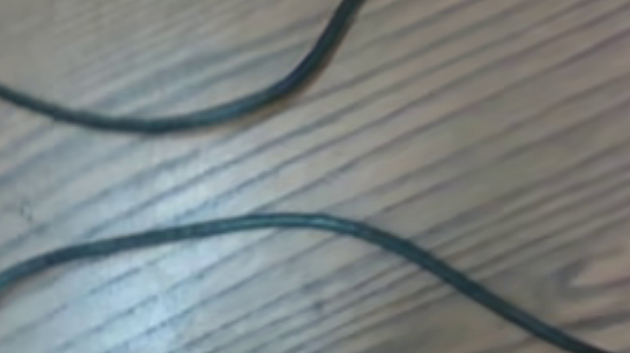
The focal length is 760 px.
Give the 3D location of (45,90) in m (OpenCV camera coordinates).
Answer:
(-0.100, -0.032, 0.272)

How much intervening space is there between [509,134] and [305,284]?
0.284ft

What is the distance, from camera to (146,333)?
25.8cm

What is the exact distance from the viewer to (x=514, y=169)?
10.72 inches

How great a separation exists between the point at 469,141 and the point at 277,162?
0.217 ft

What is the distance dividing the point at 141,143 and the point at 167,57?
0.033 m

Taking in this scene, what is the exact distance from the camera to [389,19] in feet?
0.920

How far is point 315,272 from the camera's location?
0.865 ft

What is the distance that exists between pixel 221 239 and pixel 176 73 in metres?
0.063

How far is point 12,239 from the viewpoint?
0.262 meters

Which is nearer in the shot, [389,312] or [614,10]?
[389,312]

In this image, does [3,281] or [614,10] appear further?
[614,10]

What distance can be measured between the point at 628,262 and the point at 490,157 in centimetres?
5.6

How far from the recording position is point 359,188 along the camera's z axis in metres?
0.269

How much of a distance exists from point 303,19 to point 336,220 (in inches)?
2.93

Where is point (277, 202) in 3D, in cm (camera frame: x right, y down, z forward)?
(-1.4, 0.9, 26.8)

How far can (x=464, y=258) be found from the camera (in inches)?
10.48

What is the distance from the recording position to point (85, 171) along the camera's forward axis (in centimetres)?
26.7

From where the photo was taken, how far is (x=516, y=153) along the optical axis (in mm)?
273

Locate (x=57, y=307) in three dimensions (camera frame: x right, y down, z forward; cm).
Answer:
(-9.2, 4.7, 25.8)
